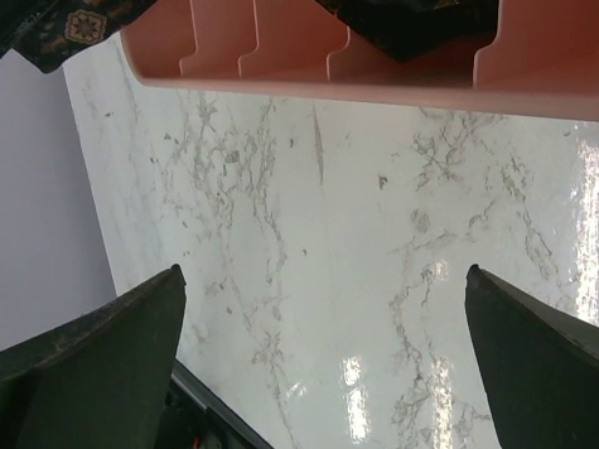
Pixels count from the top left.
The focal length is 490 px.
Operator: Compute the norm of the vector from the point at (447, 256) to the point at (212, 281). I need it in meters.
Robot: Estimated: 0.301 meters.
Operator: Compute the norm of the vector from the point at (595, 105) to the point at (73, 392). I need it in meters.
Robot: Estimated: 0.113 meters.
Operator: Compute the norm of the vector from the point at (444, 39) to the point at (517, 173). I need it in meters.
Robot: Estimated: 0.072 meters.
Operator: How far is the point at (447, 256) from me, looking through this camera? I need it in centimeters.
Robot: Roughly 25.4 centimeters from the viewpoint.
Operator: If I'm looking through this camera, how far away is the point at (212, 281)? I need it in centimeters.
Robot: Somewhere near 50.3 centimeters.
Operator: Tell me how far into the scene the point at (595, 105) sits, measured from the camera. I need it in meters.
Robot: That's 0.096 meters.
